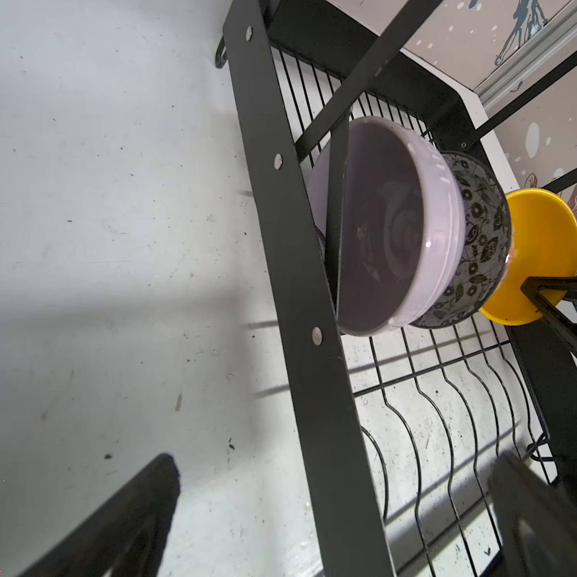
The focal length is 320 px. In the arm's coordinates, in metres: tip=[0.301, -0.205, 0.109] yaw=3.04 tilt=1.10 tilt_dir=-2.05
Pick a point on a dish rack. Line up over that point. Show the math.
Dish rack: pixel (413, 403)
Going straight down, the gripper lands at: (215, 472)
Offset right in the picture ≈ 0.145 m
Offset up in the picture ≈ 0.044 m
Picture right, in the arm's axes = (cos(yaw), sin(yaw)) = (cos(3.04), sin(3.04)) = (-0.995, 0.101)
Picture up, in the arm's axes = (-sin(yaw), cos(yaw)) = (-0.101, -0.995)
Move = offset right × picture right + offset up × picture up = 0.145 × (-0.995, 0.101) + 0.044 × (-0.101, -0.995) = (-0.149, -0.029) m
Goal = tip + move = (0.301, -0.205) + (-0.149, -0.029) = (0.152, -0.234) m
Length of the move = √((-0.149)² + (-0.029)²) = 0.152 m
Lined up before moving (within 0.02 m)? 0.152 ≥ 0.02, so no
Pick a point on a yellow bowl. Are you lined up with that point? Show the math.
Yellow bowl: pixel (544, 227)
Going straight down, the gripper lands at: (215, 472)
Offset right in the picture ≈ 0.229 m
Offset up in the picture ≈ 0.179 m
Picture right, in the arm's axes = (cos(yaw), sin(yaw)) = (cos(3.04), sin(3.04)) = (-0.995, 0.101)
Picture up, in the arm's axes = (-sin(yaw), cos(yaw)) = (-0.101, -0.995)
Move = offset right × picture right + offset up × picture up = 0.229 × (-0.995, 0.101) + 0.179 × (-0.101, -0.995) = (-0.246, -0.155) m
Goal = tip + move = (0.301, -0.205) + (-0.246, -0.155) = (0.055, -0.360) m
Length of the move = √((-0.246)² + (-0.155)²) = 0.291 m
Lined up (within 0.02 m)? 0.291 ≥ 0.02, so no
